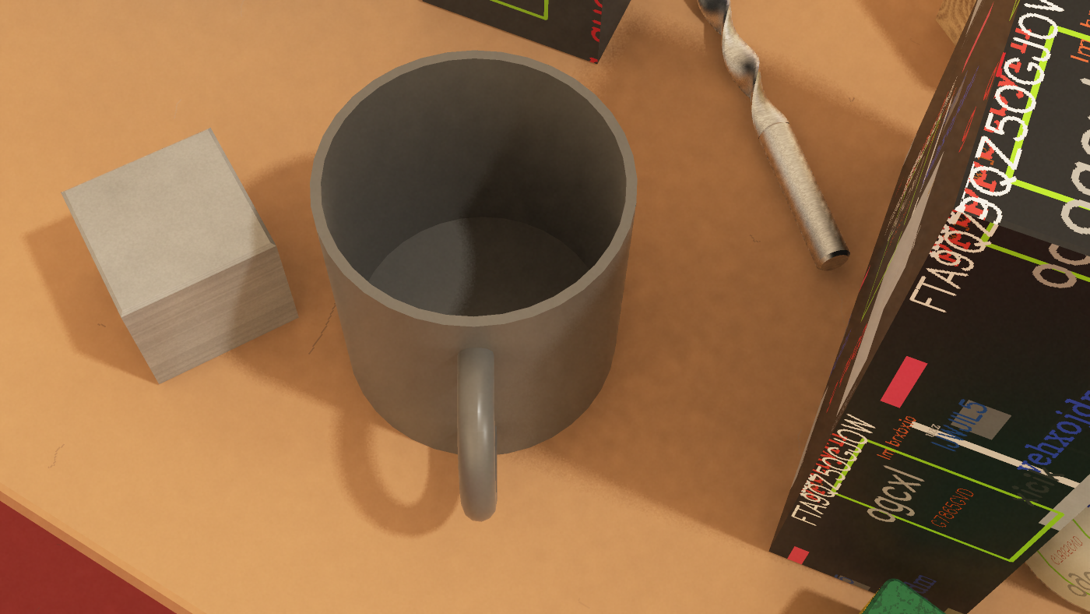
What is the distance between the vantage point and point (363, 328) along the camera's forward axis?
0.38 m

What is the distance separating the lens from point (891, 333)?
11.22 inches

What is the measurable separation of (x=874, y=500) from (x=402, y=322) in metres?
0.13

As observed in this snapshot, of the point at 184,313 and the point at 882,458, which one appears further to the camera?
the point at 184,313

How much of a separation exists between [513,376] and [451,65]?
9.3 cm

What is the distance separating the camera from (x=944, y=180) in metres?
0.28

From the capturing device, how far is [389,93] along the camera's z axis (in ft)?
1.29

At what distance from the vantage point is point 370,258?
451 mm

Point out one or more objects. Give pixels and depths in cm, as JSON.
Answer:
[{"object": "block", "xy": [183, 254], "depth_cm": 40.9}]

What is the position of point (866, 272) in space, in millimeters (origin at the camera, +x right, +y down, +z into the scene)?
(111, -12, 464)

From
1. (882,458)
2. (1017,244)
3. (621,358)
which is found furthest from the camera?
(621,358)

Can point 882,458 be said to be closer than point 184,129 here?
Yes

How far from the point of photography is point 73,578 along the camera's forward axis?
4.079 feet

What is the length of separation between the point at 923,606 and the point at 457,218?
0.20 m

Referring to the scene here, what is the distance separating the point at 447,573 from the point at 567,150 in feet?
0.44

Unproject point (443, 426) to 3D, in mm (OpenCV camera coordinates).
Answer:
(-31, 37, 416)

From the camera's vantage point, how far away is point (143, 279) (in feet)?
1.33

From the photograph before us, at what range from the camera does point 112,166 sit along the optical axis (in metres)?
0.48
